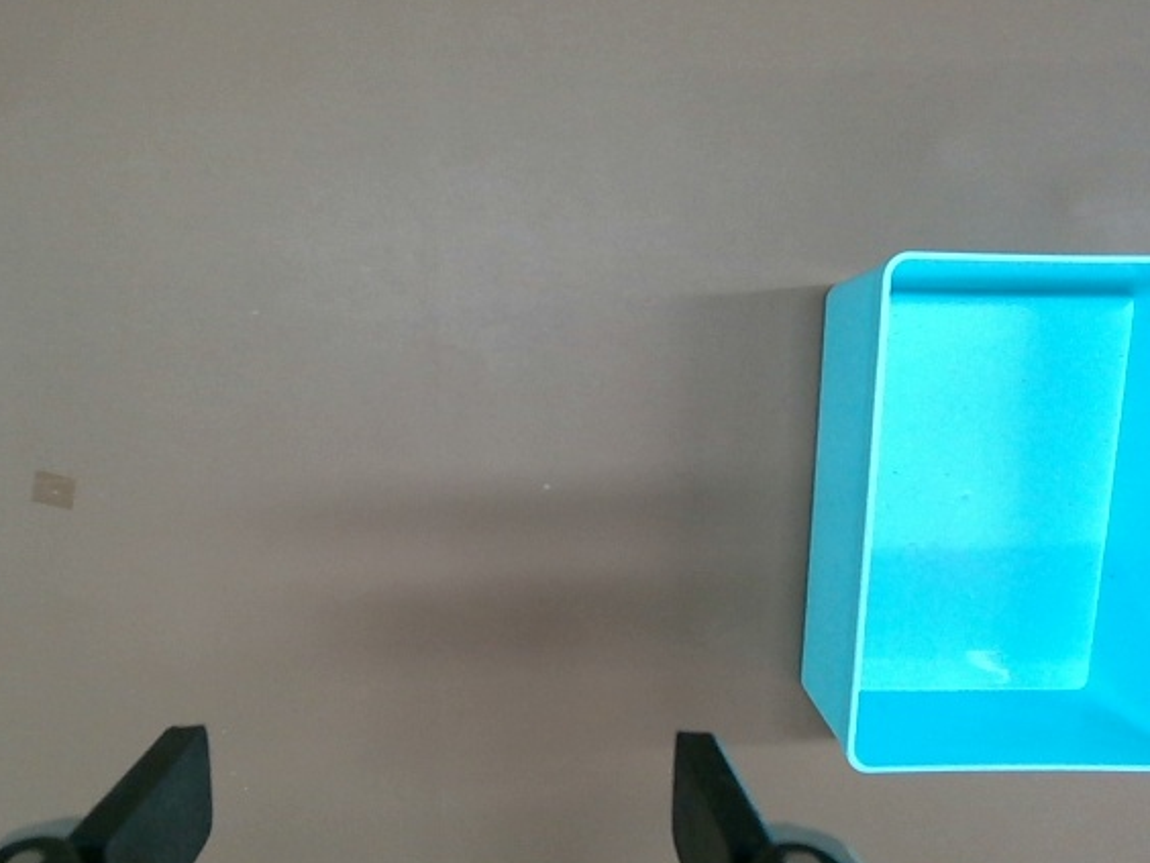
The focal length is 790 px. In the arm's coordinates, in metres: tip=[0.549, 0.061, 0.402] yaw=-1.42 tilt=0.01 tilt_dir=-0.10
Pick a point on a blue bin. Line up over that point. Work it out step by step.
Blue bin: at (832, 584)
Where the gripper would land: (480, 489)
Gap right in the picture ≈ 0.237 m
Gap up in the picture ≈ -0.061 m
Picture right, in the arm's axes = (cos(yaw), sin(yaw)) = (cos(-1.42), sin(-1.42)) = (0.150, -0.989)
Picture up, in the arm's axes = (-sin(yaw), cos(yaw)) = (0.989, 0.150)
Move = gap right × picture right + gap up × picture up = 0.237 × (0.150, -0.989) + (-0.061) × (0.989, 0.150) = (-0.025, -0.244) m
Goal = tip + move = (0.549, 0.061) + (-0.025, -0.244) = (0.524, -0.183) m
Length of the move = √((-0.025)² + (-0.244)²) = 0.245 m
Lined up before the move (within 0.02 m)? 0.245 ≥ 0.02, so no
